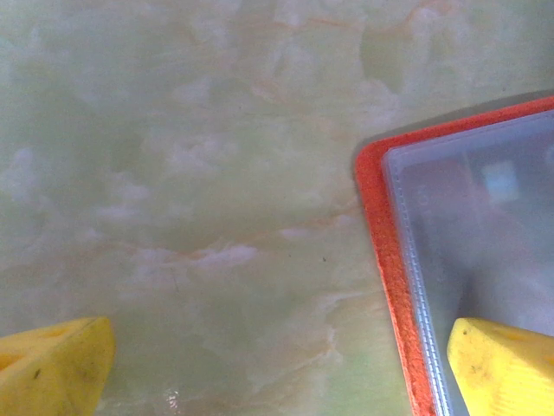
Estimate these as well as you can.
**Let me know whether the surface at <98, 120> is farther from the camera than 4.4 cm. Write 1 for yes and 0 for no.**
1

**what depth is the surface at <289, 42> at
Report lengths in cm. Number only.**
10

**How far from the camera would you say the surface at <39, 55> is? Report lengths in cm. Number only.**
10

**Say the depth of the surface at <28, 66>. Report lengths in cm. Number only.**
10

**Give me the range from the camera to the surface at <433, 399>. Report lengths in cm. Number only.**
10

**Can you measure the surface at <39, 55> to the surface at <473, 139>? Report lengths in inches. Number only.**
5

